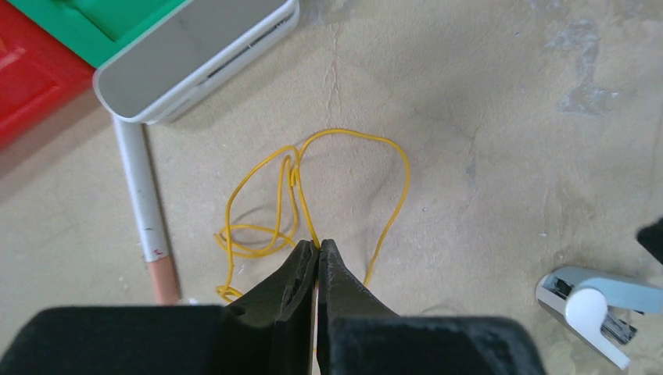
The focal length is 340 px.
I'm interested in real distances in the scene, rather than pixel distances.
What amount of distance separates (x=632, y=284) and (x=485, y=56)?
0.526 ft

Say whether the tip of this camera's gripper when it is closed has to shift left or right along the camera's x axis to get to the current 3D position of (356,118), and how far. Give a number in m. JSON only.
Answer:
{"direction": "right", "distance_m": 0.019}

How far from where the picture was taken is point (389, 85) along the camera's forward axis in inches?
7.72

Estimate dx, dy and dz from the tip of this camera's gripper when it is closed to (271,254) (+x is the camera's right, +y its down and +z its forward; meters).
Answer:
(-0.032, 0.014, 0.057)

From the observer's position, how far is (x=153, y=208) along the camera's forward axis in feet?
0.626

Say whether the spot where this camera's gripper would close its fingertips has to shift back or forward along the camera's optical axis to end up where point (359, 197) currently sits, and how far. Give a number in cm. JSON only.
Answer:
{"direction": "forward", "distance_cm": 5.5}

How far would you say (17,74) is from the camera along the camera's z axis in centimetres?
14.5

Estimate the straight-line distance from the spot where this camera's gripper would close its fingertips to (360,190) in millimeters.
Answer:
64

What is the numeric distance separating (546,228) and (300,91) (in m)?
0.176

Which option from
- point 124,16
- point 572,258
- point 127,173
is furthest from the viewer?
point 572,258

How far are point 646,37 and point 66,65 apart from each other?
31.4 centimetres

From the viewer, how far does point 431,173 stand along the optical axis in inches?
8.04

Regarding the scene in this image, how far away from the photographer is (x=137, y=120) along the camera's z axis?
158 millimetres

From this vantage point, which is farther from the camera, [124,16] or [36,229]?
[36,229]

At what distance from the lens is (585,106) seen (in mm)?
204

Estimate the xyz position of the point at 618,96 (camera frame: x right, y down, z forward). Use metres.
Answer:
(0.173, -0.058, 0.204)

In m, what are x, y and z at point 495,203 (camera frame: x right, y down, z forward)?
(0.099, 0.008, 0.209)

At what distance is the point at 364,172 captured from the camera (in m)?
0.202

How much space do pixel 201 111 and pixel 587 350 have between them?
29.4 cm

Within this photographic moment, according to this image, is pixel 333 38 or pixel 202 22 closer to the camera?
pixel 202 22

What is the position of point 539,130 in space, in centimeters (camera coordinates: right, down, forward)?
(12.5, -3.7, 20.4)

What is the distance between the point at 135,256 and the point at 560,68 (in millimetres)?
279

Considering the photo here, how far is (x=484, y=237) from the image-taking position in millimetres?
211

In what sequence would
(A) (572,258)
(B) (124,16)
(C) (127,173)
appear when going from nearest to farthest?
(B) (124,16)
(C) (127,173)
(A) (572,258)

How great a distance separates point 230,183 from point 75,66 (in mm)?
90

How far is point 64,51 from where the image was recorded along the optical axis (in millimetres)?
145
